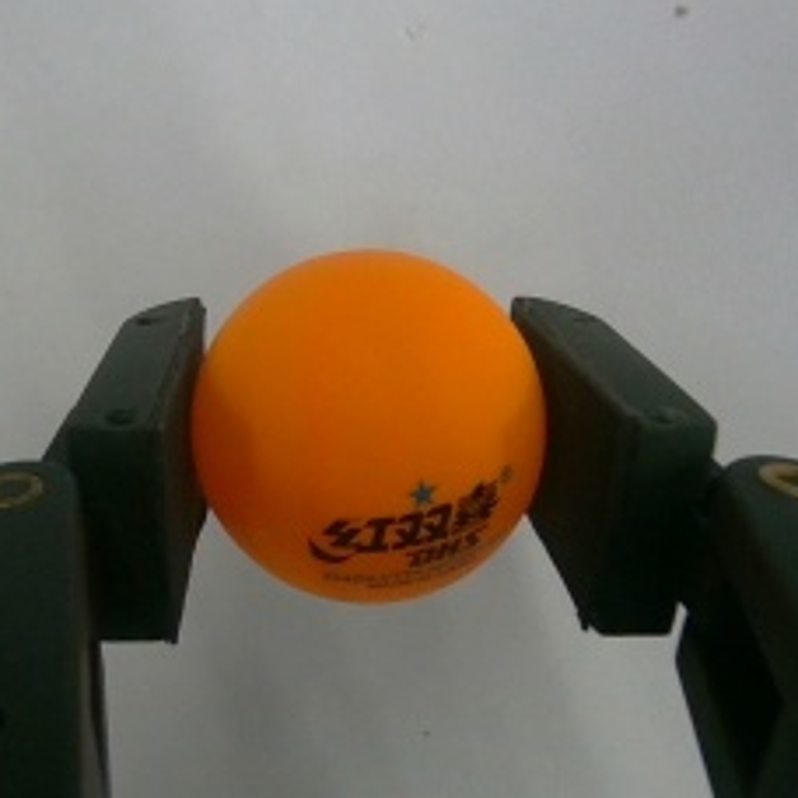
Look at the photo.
- What's the minimum gripper opening that fits around the ping-pong ball?
- 41 millimetres
